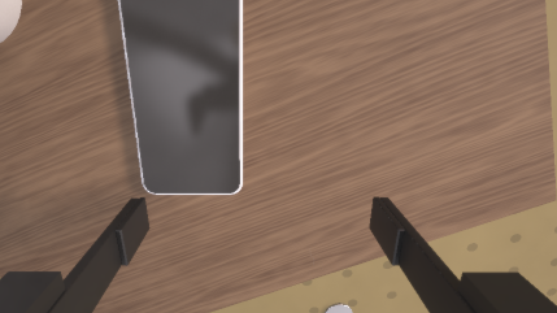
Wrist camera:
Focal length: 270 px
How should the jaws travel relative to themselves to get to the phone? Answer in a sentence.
44 millimetres to the left, 54 millimetres up and 61 millimetres forward to get there.
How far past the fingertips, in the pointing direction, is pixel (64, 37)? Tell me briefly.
About 66 millimetres, forward only.
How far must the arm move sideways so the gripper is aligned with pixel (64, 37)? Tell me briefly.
Something like 115 millimetres to the left.
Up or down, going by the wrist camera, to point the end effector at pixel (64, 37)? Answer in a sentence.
It has to go up to point at pixel (64, 37).
